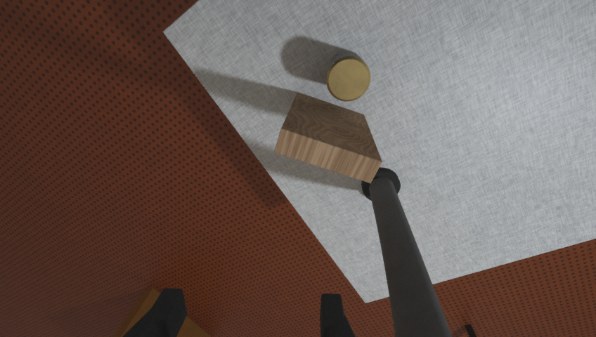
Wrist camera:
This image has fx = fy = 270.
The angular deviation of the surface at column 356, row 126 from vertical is 0 deg.
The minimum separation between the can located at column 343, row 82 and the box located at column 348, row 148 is 1.4 in.
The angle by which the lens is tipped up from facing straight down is 29 deg.
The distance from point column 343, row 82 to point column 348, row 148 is 5.2 in.
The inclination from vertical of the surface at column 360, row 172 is 90 deg.
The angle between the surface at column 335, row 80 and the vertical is 90 deg.
